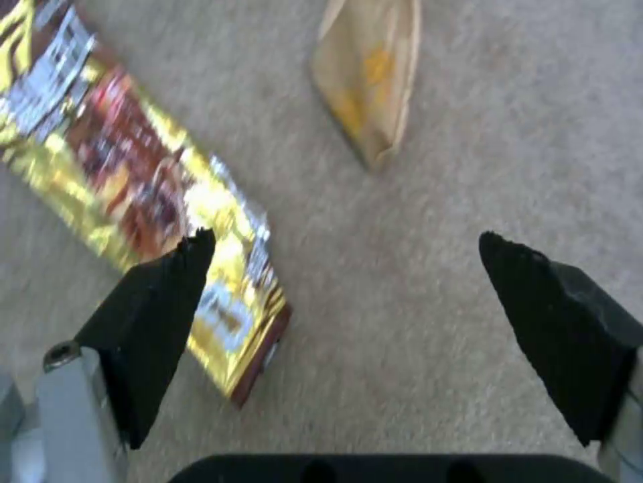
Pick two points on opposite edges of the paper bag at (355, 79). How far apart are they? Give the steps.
Actual size ≈ 6.8 cm
Edges: (312, 75), (412, 86)
Apparent size = √((412 - 312)² + (86 - 75)²) = 101 px
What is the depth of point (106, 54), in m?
0.187
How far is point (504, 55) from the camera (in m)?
0.287
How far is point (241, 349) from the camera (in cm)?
16.8
